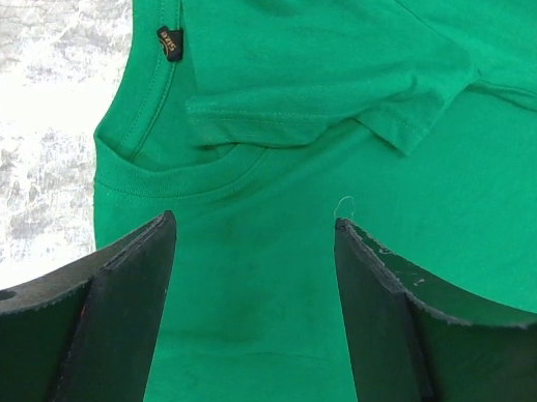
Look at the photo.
> Is the gripper to the left or right of the green cloth at (x=394, y=79) in the image?
Left
> Would the gripper's fingertips stop short of the small dark label on a forward move of 160 mm? Yes or no?
No
> To avoid a collision with the small dark label, should the gripper sidestep left or right?
Right
